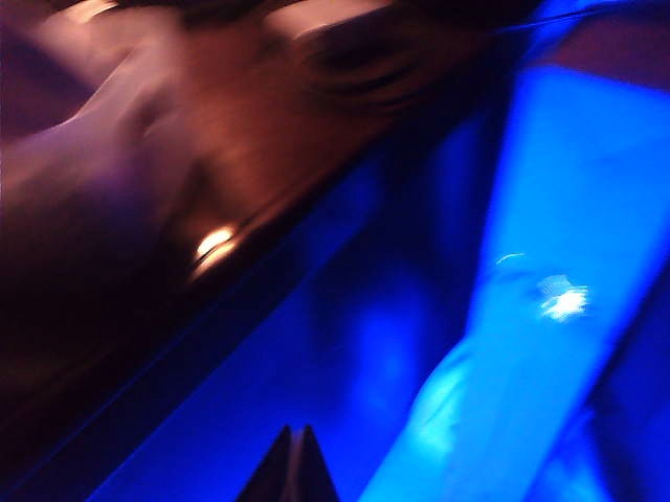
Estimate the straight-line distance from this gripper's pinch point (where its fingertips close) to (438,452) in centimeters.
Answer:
79.0

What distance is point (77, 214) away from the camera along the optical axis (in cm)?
21.5

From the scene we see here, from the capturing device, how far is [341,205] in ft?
1.04

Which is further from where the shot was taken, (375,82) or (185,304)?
(375,82)

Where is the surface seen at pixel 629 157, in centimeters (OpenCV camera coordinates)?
(18.4, -5.9, 30.5)

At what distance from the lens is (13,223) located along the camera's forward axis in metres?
0.21

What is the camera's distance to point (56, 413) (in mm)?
204

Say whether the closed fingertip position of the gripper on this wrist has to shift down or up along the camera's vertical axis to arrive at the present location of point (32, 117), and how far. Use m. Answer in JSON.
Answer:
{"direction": "up", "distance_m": 0.097}

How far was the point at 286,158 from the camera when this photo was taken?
320mm

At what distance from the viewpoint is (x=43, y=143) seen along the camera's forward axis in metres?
0.19

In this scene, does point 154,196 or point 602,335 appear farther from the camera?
point 602,335

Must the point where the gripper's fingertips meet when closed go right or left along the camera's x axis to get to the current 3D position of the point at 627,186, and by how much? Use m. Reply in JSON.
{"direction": "right", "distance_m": 0.198}

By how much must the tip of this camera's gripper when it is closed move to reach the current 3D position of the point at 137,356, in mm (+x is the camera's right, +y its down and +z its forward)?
(-86, 13, 128)

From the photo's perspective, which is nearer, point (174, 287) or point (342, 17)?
point (174, 287)

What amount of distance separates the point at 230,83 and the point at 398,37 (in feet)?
0.53

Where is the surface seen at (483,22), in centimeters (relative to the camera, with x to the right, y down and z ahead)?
(13.4, -21.4, 45.1)

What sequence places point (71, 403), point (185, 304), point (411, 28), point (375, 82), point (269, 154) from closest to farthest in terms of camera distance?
point (71, 403) < point (185, 304) < point (269, 154) < point (375, 82) < point (411, 28)

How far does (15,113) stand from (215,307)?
126 mm

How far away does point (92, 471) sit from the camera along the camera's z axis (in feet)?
0.71

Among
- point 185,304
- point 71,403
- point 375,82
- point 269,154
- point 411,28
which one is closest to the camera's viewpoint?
point 71,403

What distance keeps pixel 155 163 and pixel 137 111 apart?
0.093 ft

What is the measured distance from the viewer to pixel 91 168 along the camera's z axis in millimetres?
209

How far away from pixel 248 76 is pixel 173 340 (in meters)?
0.27

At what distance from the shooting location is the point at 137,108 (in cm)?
24.3

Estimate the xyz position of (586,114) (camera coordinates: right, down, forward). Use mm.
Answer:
(158, -87, 307)

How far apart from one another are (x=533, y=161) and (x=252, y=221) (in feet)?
0.69

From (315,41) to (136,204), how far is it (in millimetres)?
244
